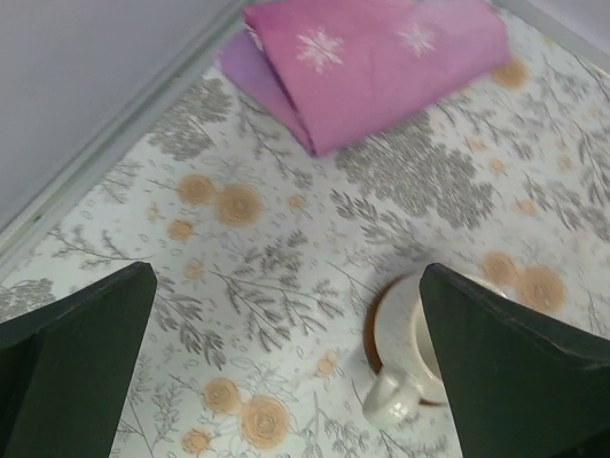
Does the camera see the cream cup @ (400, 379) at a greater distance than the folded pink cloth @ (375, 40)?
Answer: No
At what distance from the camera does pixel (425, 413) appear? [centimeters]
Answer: 36.7 centimeters
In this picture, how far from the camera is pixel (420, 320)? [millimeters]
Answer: 292 millimeters
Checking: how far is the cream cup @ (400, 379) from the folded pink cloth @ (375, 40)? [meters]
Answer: 0.284 meters
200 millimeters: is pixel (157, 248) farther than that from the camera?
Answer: Yes
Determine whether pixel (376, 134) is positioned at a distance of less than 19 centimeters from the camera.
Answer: No
